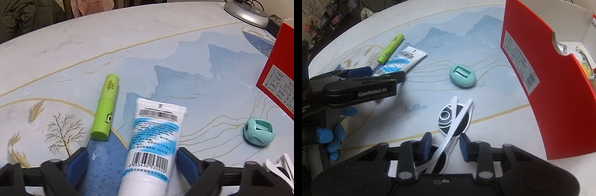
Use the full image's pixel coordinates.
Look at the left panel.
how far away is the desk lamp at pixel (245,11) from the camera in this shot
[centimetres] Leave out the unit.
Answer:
43.3
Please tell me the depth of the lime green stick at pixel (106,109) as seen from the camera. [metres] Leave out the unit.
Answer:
0.182
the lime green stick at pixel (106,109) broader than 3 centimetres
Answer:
no
